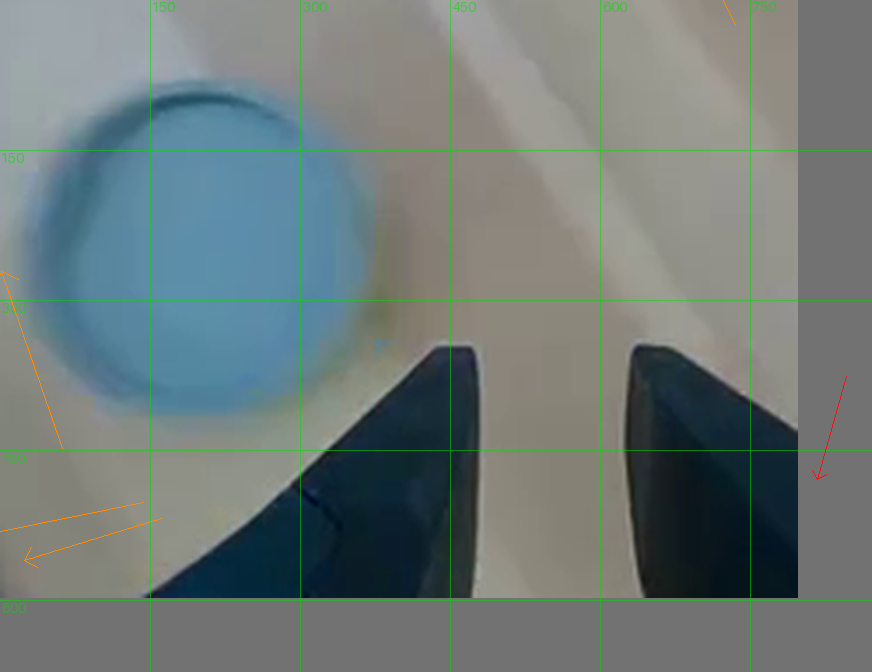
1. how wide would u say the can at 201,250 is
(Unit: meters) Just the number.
0.07
